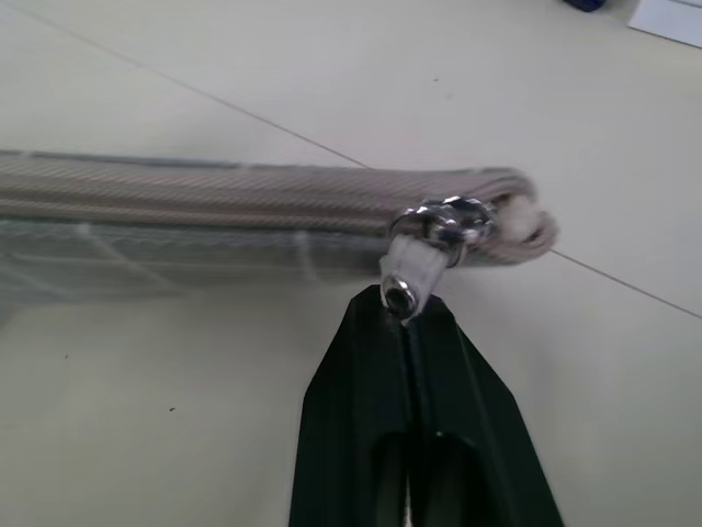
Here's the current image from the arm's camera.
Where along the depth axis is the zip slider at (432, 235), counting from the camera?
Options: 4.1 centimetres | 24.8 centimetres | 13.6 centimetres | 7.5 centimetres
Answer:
7.5 centimetres
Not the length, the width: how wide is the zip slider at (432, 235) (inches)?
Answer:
0.5 inches
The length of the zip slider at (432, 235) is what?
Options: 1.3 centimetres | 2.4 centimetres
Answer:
2.4 centimetres
